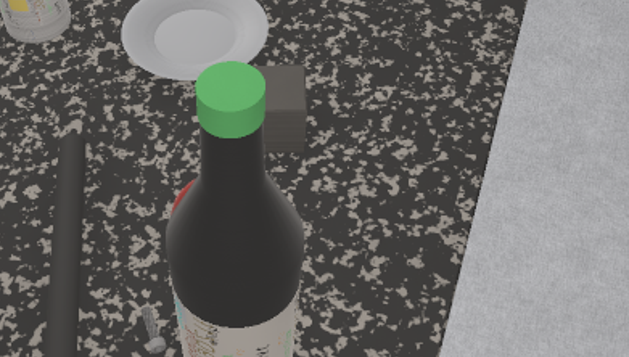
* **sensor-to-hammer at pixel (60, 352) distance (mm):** 536
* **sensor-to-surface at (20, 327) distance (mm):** 572
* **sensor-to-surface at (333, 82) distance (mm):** 755
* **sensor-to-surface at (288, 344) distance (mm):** 483
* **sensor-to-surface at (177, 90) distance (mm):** 737
